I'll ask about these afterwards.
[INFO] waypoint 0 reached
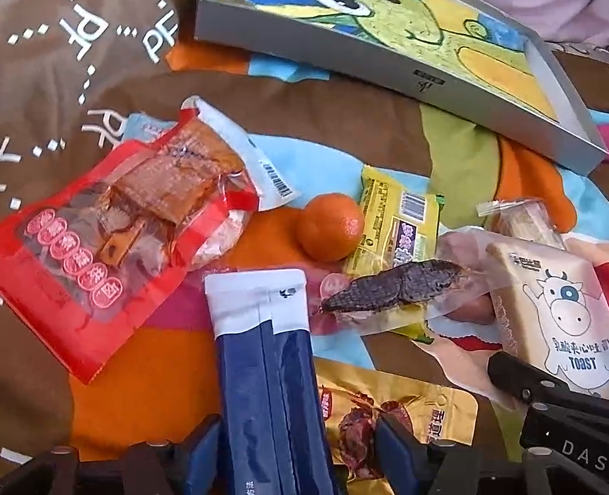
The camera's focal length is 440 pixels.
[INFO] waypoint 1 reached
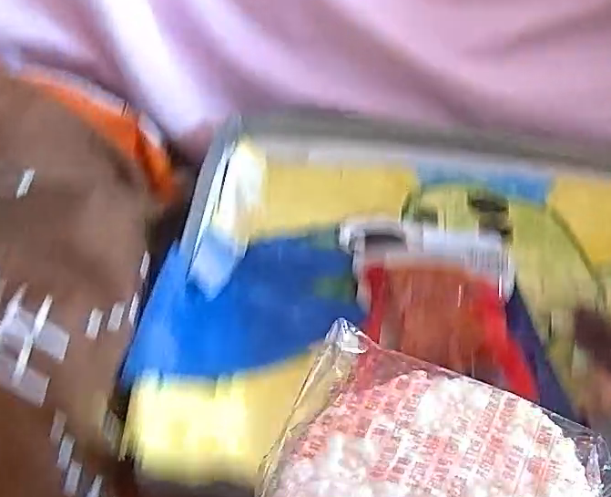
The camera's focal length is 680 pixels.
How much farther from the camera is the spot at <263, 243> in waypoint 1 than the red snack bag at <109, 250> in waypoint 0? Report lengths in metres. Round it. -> 0.20
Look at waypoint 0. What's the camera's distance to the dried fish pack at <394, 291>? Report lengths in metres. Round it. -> 0.22
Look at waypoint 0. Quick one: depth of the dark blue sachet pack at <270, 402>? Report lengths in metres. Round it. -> 0.13
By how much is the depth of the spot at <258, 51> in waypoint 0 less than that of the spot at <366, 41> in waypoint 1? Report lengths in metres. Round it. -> 0.10
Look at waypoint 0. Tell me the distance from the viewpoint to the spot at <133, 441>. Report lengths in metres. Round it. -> 0.13
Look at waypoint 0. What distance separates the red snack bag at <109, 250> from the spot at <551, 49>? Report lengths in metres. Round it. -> 0.57
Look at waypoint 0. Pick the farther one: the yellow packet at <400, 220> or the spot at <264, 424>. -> yellow packet at <400, 220>
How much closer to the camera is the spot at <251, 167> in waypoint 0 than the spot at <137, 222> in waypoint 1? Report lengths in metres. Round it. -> 0.05
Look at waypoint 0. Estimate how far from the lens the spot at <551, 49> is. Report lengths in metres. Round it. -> 0.47
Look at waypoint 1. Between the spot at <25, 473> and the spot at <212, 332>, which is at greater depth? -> spot at <212, 332>
